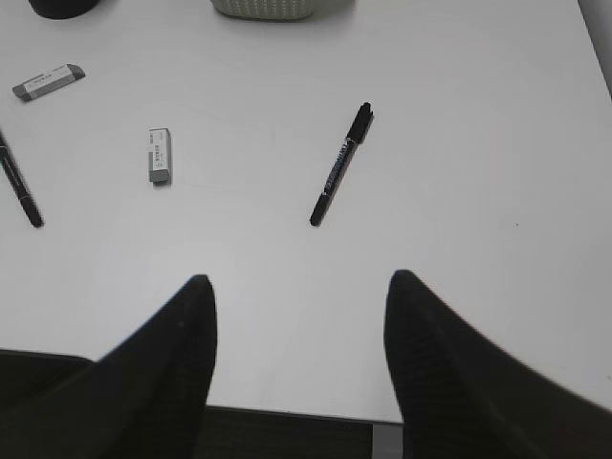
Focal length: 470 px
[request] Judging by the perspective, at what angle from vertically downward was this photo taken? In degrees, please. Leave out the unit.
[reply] 29
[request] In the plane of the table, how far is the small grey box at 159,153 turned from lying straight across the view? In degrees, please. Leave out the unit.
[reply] 81
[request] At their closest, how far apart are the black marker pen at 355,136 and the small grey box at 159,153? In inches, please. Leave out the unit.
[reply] 4.8
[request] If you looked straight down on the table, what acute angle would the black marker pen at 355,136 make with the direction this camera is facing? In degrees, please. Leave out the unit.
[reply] 24
